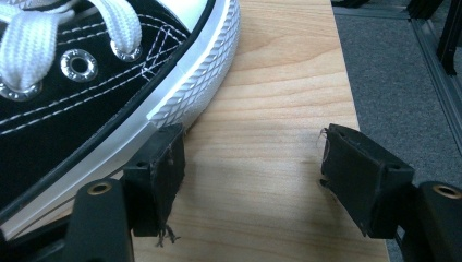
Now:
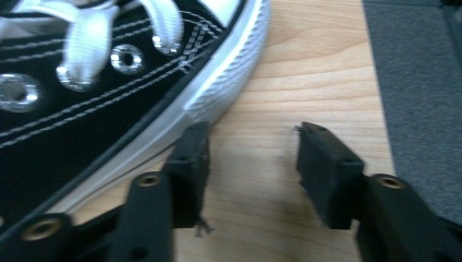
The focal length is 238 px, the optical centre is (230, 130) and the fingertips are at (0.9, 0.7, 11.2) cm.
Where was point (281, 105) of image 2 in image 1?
[255, 113]
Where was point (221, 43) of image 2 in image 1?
[188, 49]
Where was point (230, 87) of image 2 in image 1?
[199, 95]
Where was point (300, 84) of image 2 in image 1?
[274, 91]
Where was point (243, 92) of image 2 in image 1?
[214, 100]
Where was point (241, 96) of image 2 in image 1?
[212, 105]
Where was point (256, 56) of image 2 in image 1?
[226, 62]
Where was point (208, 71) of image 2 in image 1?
[173, 78]
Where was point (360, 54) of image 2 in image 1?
[332, 60]
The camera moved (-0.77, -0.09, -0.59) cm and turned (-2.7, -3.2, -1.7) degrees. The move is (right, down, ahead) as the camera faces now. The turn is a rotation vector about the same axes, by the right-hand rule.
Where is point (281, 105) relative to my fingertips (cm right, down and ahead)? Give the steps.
Same point in image 1: (255, 113)
Lens distortion: small
Without the rotation = (255, 113) rotated by (2.7, 3.2, 1.7) degrees = (269, 102)
Parallax in x = 269 - 281 = -12 px
Pixels from centre = 269 - 230 = 39 px
Depth = (focal length · move right - pixels from centre · move ahead) / parallax = (238 · (-0.77) - 39 · (-0.59)) / (-12) = (-183.26 - (-23.01)) / (-12) = -160.25 / (-12) = 13.4 cm
Right of the camera = (x - centre x) · depth / focal length = (281 - 230) · 13.4 / 238 = 2.9 cm
Down from the camera = (y - centre y) · depth / focal length = (105 - 130) · 13.4 / 238 = -1.4 cm
From the fingertips = (right, down, depth) - fingertips = (2.9, -1.4, 13.4) - (0.9, 0.7, 11.2) = (2.0, -2.1, 2.2) cm
Is that point where the fingertips would close? no
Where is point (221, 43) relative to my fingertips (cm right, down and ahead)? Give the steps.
Same point in image 1: (188, 49)
Lens distortion: small
Without the rotation = (188, 49) rotated by (2.7, 3.2, 1.7) degrees = (204, 36)
Parallax in x = 204 - 221 = -17 px
Pixels from centre = 204 - 230 = -26 px
Depth = (focal length · move right - pixels from centre · move ahead) / parallax = (238 · (-0.77) - (-26) · (-0.59)) / (-17) = (-183.26 - 15.34) / (-17) = -198.6 / (-17) = 11.7 cm
Right of the camera = (x - centre x) · depth / focal length = (221 - 230) · 11.7 / 238 = -0.4 cm
Down from the camera = (y - centre y) · depth / focal length = (43 - 130) · 11.7 / 238 = -4.3 cm
From the fingertips = (right, down, depth) - fingertips = (-0.4, -4.3, 11.7) - (0.9, 0.7, 11.2) = (-1.3, -5.0, 0.5) cm
Is that point where the fingertips would close? no
